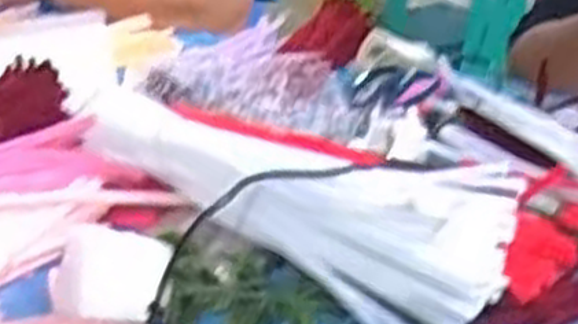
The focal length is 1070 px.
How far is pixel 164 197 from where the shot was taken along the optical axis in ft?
2.360

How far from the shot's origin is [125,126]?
72.4cm

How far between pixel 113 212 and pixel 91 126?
61 millimetres

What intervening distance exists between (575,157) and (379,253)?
0.276 metres

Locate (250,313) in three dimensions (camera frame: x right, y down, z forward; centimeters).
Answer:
(-2.3, 9.2, 64.8)

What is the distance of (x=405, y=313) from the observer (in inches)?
24.20

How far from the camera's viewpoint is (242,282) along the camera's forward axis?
660 mm

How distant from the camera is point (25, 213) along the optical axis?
2.226 feet

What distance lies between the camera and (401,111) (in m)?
0.880

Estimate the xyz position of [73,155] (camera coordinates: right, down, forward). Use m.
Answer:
(-0.149, -0.004, 0.737)

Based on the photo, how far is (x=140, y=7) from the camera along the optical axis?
4.129 ft

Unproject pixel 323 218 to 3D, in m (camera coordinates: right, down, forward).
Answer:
(0.021, 0.035, 0.649)

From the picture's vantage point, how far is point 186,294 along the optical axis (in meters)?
0.637

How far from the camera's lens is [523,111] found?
2.937 ft
